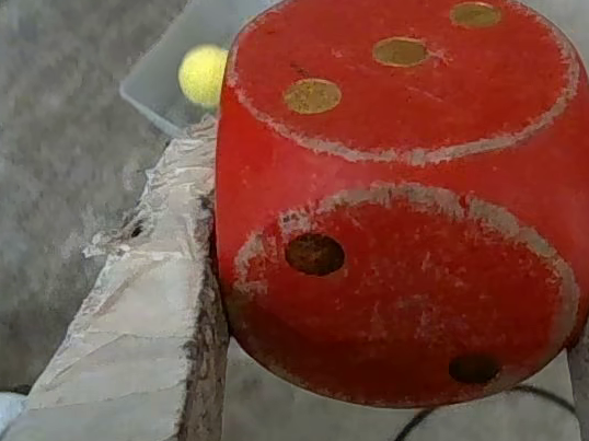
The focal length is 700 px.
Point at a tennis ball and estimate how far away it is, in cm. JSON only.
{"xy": [201, 65], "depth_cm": 75.3}
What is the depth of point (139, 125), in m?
0.799
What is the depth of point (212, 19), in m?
0.846
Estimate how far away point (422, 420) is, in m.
0.663
